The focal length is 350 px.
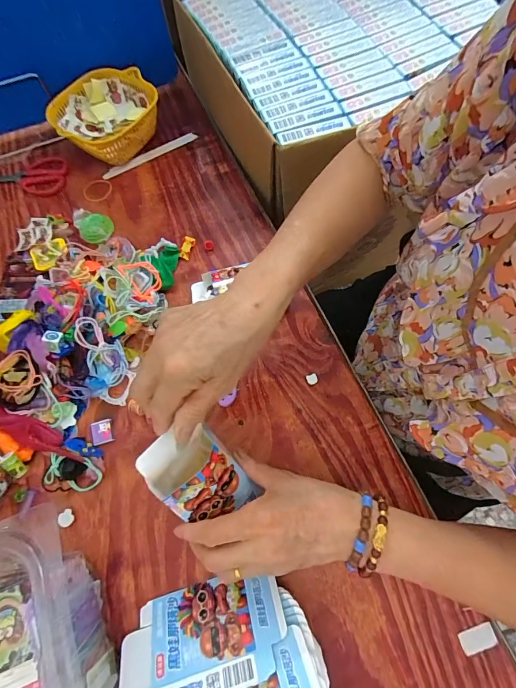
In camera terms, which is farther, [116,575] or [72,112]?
[72,112]

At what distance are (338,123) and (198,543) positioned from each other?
1.571 ft

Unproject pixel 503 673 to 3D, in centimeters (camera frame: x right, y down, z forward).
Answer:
(21.4, 28.7, 30.2)

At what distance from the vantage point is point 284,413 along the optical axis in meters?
0.40

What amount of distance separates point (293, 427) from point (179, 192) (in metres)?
0.39

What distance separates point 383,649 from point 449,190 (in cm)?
40.1

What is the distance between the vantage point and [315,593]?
0.33 meters

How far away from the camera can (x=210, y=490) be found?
293mm

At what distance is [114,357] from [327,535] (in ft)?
0.99

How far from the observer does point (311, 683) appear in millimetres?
277

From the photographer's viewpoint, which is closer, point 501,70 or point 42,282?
point 501,70

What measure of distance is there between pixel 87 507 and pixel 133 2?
0.66m

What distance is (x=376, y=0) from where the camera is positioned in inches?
19.43

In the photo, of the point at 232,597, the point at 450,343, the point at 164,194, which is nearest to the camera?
the point at 450,343

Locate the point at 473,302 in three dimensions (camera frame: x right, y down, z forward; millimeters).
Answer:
(149, -29, 240)

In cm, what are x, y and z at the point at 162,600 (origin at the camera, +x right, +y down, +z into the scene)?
(-9.2, 24.7, 33.4)

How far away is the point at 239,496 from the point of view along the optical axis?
0.31 meters

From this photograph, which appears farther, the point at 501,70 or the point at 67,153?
the point at 67,153

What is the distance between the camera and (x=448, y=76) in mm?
246

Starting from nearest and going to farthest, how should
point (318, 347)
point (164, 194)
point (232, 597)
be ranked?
point (232, 597), point (318, 347), point (164, 194)

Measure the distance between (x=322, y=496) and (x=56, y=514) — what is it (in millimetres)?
284

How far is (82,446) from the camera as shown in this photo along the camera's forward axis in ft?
1.26

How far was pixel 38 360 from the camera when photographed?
40.1 cm
